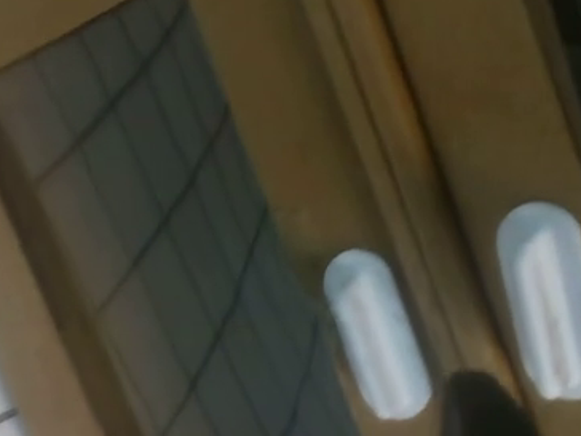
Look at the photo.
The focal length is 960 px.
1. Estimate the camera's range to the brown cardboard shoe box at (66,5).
0.22 m
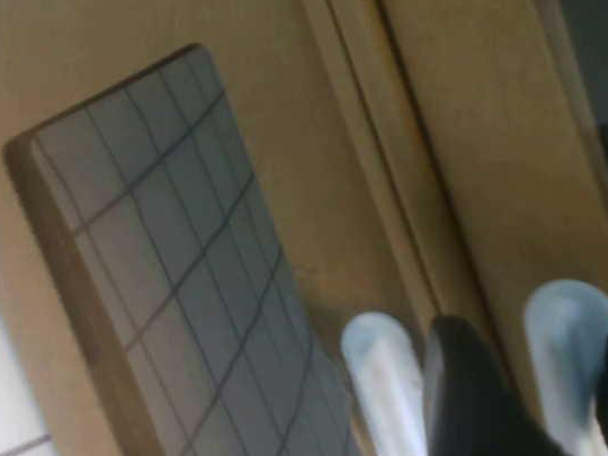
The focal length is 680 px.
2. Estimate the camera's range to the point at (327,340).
0.16 m
